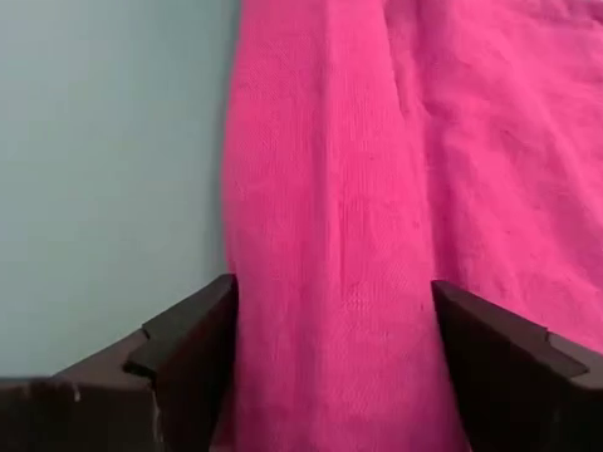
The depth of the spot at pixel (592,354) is 0.066 m.
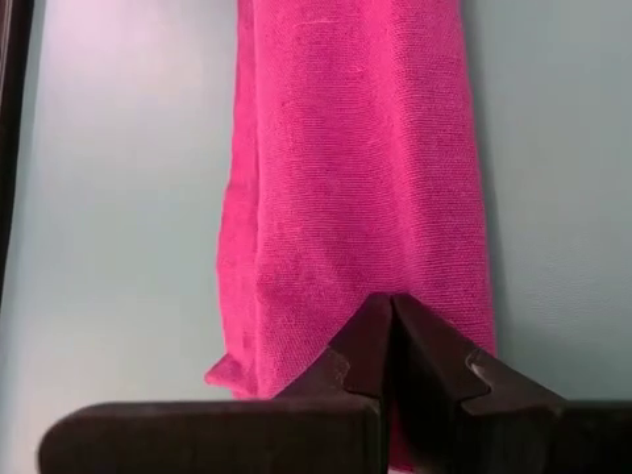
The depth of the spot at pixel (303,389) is 0.062 m.
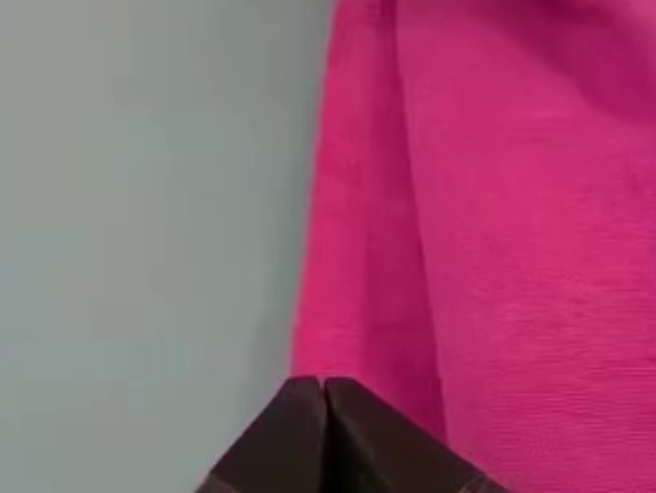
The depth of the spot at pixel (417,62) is 0.198 m.
